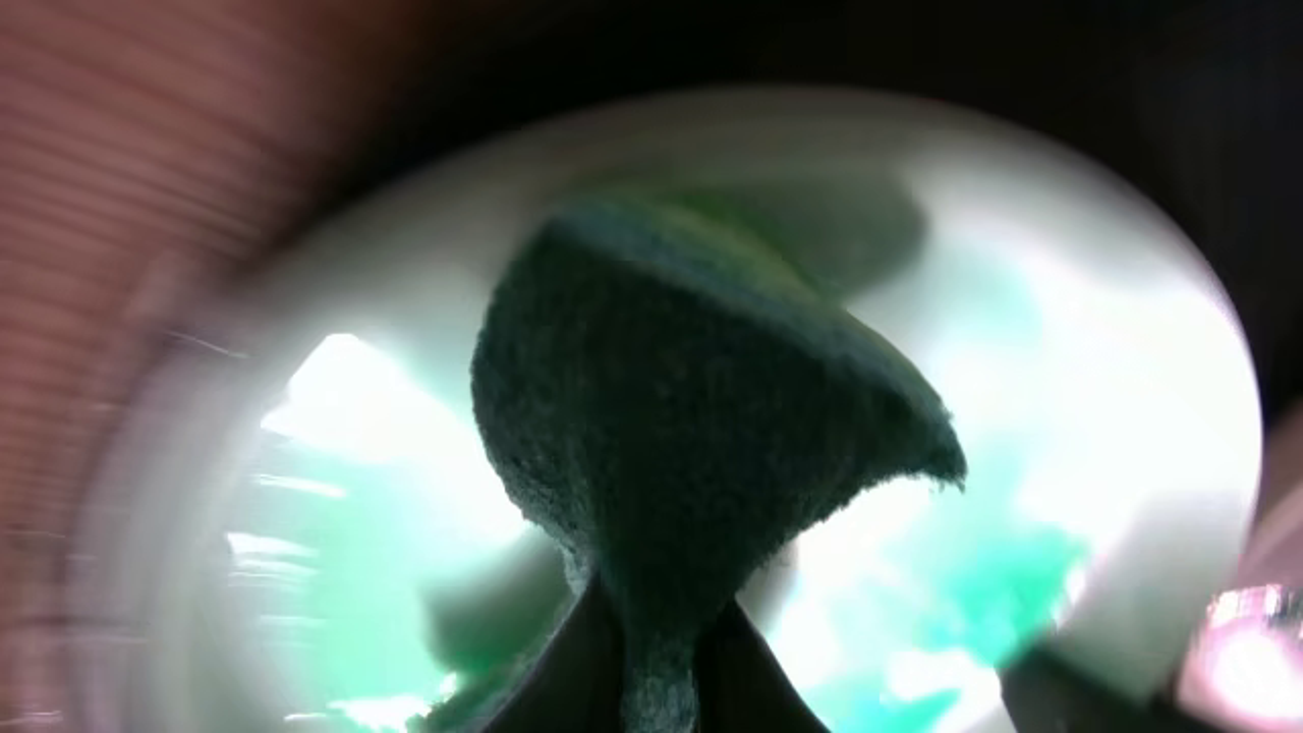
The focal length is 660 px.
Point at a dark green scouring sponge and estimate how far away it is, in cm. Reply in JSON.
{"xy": [699, 406], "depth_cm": 8.3}
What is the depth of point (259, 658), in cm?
12.5
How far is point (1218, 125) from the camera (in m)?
0.103
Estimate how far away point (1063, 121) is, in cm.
9.9
